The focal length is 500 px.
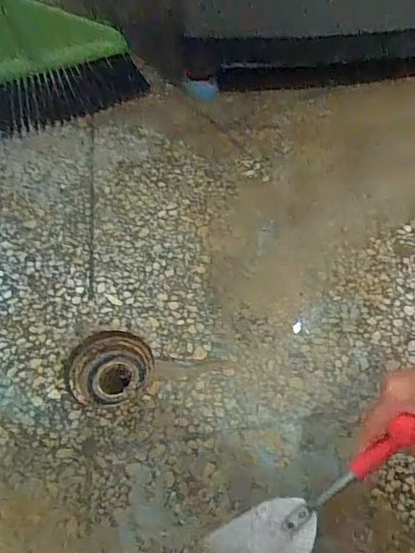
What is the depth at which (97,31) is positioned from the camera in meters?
0.909

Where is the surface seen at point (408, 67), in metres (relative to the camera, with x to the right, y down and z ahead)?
(0.377, -0.387, 0.959)

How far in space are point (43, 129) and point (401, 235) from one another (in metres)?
0.636

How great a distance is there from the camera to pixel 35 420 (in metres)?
0.587

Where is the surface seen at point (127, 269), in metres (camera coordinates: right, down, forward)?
(-0.112, -0.008, 0.721)

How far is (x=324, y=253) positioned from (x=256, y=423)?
0.275m

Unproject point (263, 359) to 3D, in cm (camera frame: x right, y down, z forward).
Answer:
(7.1, 10.5, 62.0)

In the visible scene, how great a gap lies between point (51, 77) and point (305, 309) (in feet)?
1.999

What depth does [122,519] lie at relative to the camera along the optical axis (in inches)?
20.04

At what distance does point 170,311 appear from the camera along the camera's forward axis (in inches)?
26.56

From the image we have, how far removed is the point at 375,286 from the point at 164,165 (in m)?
0.405

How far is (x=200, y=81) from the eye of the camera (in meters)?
0.933

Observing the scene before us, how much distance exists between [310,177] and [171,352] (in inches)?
15.10

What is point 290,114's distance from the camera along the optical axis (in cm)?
91.5

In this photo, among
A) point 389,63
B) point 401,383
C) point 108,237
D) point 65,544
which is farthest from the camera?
point 389,63

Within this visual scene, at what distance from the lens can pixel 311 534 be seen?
44.0 centimetres

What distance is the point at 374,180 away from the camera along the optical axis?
2.729ft

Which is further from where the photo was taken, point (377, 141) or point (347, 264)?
point (377, 141)

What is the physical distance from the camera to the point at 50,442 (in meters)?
0.568

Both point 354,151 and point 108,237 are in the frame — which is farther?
point 354,151

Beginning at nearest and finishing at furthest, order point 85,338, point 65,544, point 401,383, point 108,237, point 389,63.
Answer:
point 401,383 → point 65,544 → point 85,338 → point 108,237 → point 389,63

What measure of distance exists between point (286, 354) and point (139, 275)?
0.238m

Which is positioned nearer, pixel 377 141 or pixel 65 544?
pixel 65 544
